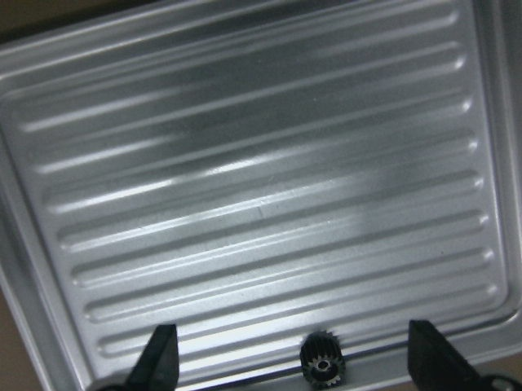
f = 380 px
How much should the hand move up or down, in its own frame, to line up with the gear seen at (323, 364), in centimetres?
3.5cm down
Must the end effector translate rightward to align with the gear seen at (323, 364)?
Yep
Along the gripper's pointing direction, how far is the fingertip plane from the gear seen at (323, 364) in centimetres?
3.5cm
